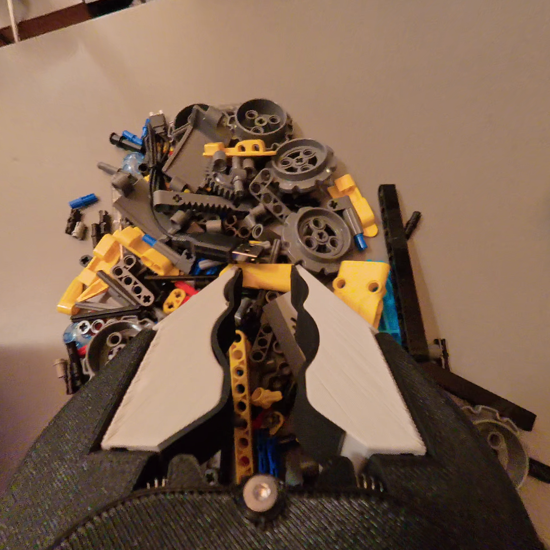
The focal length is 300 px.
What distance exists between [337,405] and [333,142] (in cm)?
17.1

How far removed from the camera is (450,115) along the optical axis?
198 mm

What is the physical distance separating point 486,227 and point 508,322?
2.11 inches

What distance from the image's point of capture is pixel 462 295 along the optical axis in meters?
0.160

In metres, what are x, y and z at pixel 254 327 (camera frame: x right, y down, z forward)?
(-0.011, 0.028, 0.151)

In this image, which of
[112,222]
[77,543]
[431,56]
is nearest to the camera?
[77,543]

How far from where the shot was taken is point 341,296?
0.480 ft

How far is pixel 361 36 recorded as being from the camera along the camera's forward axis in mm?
224

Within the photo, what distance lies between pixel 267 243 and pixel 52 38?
245mm

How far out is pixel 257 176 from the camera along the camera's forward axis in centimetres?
16.7

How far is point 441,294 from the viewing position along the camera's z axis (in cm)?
16.1

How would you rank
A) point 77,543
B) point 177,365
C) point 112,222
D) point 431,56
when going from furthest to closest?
point 431,56 → point 112,222 → point 177,365 → point 77,543

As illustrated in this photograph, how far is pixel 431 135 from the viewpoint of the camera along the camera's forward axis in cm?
19.4

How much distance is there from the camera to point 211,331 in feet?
0.304

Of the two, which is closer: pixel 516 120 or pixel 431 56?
pixel 516 120

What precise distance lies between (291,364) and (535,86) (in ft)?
0.746

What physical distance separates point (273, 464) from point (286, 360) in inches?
1.84

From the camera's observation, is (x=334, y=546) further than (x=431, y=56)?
No

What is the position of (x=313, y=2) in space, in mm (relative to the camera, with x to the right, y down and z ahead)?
(27, -193, 238)

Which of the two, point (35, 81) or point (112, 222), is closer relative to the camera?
point (112, 222)

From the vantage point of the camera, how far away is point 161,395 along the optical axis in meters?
0.071

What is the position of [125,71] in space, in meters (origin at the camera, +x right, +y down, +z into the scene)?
(-0.108, -0.144, 0.226)

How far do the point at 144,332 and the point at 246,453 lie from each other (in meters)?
0.076
